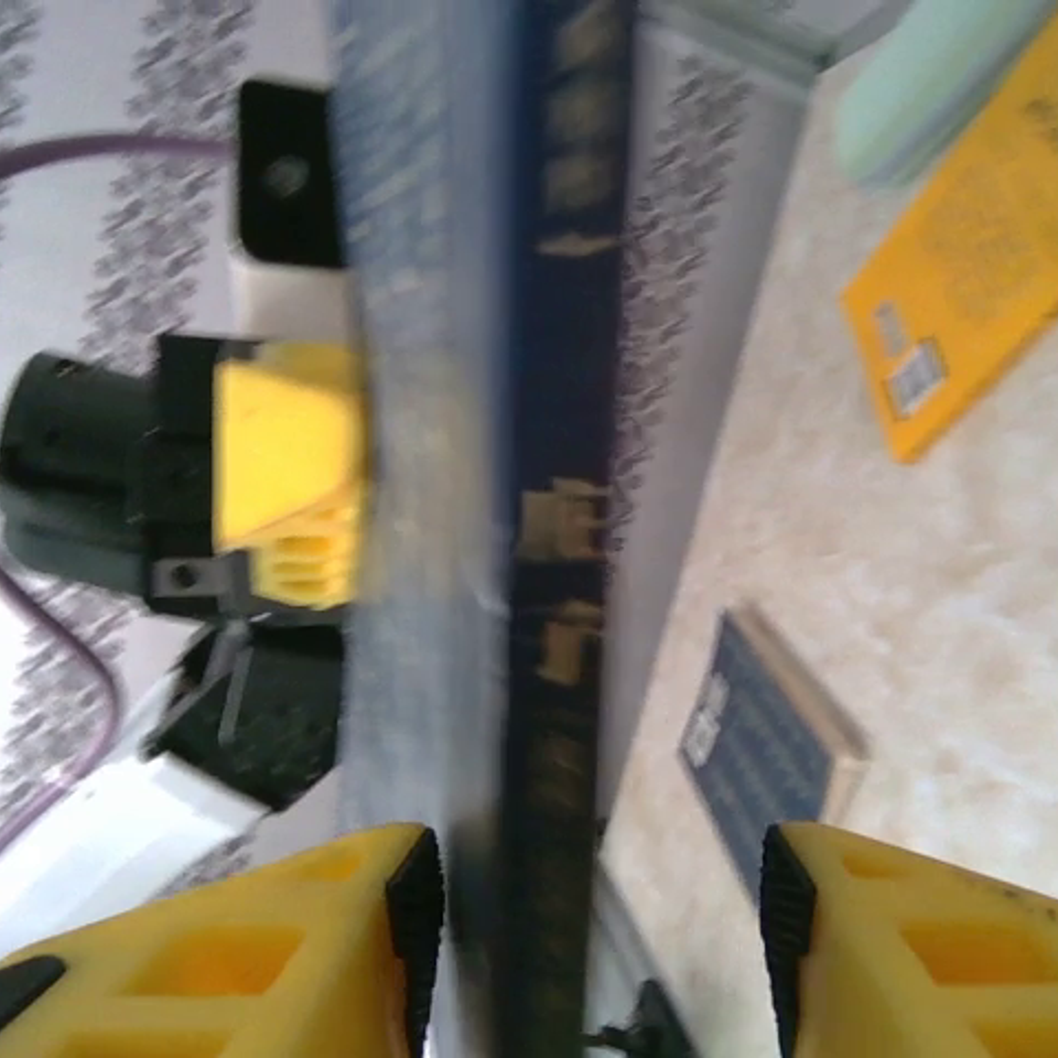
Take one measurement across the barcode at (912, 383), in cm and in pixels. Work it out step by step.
Physical size ≈ 3.9 cm
Edges: (893, 408), (937, 353)
Size in the image = √((937 - 893)² + (408 - 353)²) = 70 px
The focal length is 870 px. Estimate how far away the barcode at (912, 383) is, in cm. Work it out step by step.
Distance from the camera = focal length · physical size / size in the image = 870 · 3.9 / 70 = 48.5 cm
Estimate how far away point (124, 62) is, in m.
0.618
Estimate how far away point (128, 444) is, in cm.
26.2
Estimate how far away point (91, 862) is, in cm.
33.6
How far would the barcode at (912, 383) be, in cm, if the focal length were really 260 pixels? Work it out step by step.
Distance from the camera = focal length · physical size / size in the image = 260 · 3.9 / 70 = 14.5 cm
